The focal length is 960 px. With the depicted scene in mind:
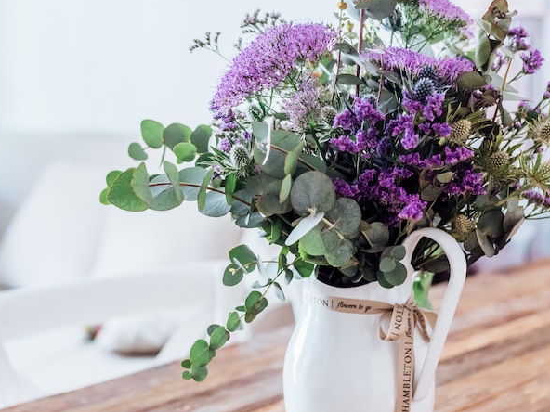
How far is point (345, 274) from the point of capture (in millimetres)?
798

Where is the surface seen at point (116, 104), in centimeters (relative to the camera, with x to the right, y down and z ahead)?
(-62, -40, 384)

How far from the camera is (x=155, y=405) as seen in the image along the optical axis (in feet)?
3.63

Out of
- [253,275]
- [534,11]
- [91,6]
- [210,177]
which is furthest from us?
[91,6]

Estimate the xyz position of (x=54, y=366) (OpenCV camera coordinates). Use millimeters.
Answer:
(-500, 364, 2223)

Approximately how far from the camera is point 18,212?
3.14 m

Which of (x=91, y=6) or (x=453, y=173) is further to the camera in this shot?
(x=91, y=6)

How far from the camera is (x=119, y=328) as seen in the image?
2233 mm

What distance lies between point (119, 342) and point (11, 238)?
0.90m

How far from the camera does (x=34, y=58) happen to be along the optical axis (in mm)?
4192

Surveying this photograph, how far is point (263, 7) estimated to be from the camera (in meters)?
3.37

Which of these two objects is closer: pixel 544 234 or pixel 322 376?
pixel 322 376

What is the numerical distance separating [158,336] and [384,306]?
147 cm

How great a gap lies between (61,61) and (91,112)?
0.29 metres

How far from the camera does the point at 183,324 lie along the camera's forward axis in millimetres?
1885

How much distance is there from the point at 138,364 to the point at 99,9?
2073 mm

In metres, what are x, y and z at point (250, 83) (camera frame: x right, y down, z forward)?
(-0.02, -0.10, 0.76)

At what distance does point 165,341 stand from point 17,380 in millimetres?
725

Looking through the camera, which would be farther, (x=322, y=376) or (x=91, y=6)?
(x=91, y=6)

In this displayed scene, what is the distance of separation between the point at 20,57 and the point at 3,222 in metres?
1.28

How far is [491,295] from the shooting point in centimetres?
160

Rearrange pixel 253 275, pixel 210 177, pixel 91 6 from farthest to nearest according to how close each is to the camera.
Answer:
pixel 91 6 > pixel 253 275 > pixel 210 177

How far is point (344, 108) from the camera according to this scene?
2.59ft
